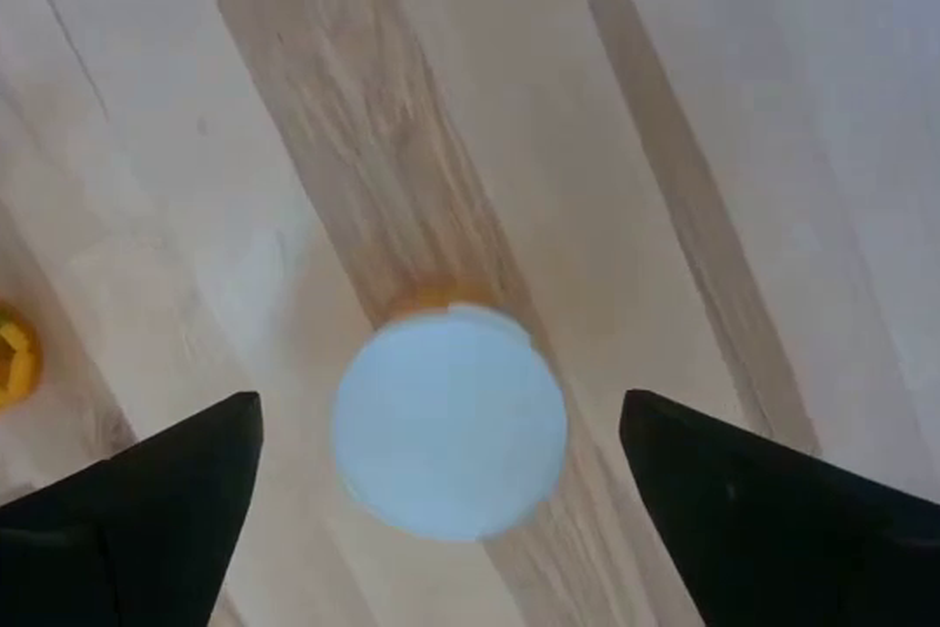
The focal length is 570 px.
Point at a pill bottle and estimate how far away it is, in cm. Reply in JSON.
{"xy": [448, 418], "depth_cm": 10.5}
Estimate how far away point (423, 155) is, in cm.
15.9
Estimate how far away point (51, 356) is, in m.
0.181
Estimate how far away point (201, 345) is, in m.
0.176
